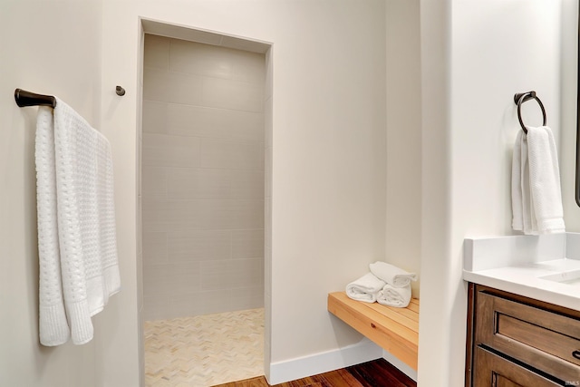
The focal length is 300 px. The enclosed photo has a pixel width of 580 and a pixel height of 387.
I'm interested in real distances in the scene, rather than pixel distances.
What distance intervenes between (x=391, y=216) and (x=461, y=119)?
42.8 inches

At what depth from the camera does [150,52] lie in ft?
8.55

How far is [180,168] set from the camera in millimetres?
2691

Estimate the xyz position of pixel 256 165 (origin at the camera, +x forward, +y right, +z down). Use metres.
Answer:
(2.96, -0.33, -0.28)

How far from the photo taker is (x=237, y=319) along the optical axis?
8.96ft

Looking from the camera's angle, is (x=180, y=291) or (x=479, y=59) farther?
(x=180, y=291)

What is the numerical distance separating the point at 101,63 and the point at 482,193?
1.80 m

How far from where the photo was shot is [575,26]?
1.30 metres

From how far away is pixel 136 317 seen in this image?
1.52 meters

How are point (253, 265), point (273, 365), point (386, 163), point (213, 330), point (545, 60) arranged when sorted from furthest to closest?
point (253, 265) → point (213, 330) → point (386, 163) → point (273, 365) → point (545, 60)

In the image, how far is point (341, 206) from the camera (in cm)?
196

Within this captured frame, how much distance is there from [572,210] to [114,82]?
2258 mm

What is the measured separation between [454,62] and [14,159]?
1.37 metres

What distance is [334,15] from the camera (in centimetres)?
194

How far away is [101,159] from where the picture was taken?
1.17m

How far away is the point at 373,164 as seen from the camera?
80.8 inches

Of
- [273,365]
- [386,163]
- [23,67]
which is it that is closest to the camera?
[23,67]

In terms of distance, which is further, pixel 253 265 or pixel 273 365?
pixel 253 265

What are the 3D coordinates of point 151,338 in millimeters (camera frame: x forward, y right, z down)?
(2342, -1096, 1150)

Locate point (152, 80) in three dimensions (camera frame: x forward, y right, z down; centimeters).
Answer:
(261, -121, -100)

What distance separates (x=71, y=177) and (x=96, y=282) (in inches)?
14.7

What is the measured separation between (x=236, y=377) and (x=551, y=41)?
2.39m

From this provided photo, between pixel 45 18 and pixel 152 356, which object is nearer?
pixel 45 18
